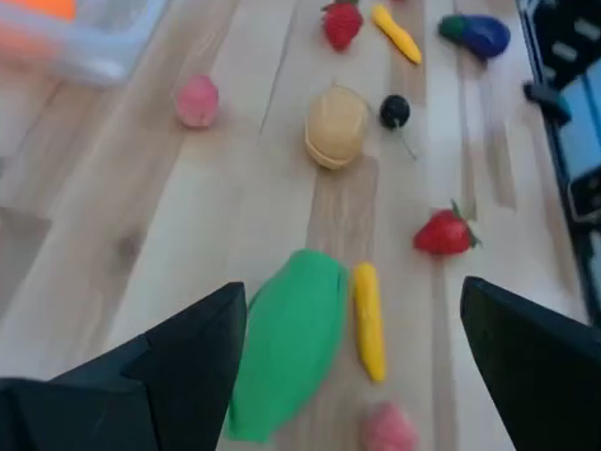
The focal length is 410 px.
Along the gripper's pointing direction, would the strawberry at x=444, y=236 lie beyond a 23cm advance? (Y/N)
N.
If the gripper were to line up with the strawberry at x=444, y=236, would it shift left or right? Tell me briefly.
Right!
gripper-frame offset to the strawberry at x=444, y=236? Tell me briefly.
Move the gripper 7.4cm to the right, 4.3cm down and 15.5cm forward.
